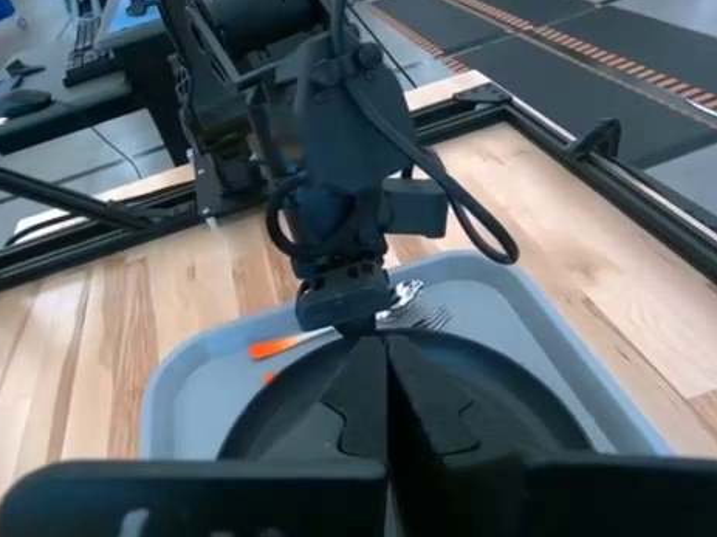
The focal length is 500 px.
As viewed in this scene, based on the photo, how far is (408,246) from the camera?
1.790 ft

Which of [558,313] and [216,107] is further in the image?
[216,107]

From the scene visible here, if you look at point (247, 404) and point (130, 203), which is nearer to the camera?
point (247, 404)

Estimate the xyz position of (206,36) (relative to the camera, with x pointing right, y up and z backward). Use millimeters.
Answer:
(-86, 131, -282)

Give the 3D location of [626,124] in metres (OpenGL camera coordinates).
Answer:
(1.167, 0.629, -2.292)

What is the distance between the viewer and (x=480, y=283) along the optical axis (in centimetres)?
48.2

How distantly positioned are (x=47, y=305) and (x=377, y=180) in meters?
0.510

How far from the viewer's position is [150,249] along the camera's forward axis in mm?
633

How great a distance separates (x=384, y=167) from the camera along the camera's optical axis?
10.38 inches

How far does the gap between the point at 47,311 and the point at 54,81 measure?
28.37 inches

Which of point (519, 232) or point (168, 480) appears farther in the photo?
point (519, 232)

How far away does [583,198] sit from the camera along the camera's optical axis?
550 mm

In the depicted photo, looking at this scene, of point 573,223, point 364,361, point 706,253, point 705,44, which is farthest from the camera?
point 705,44

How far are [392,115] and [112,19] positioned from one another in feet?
3.244

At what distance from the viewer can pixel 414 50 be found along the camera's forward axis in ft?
11.143

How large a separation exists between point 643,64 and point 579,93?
1.315 ft

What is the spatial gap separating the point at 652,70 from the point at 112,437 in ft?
9.770

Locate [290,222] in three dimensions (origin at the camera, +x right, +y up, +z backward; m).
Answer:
(-0.046, 0.031, -0.336)

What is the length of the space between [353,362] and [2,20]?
5.897m

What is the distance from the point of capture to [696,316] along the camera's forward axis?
0.416 meters

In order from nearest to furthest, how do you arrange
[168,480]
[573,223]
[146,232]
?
[168,480] < [573,223] < [146,232]

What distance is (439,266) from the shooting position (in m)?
0.490

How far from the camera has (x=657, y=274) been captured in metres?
0.455
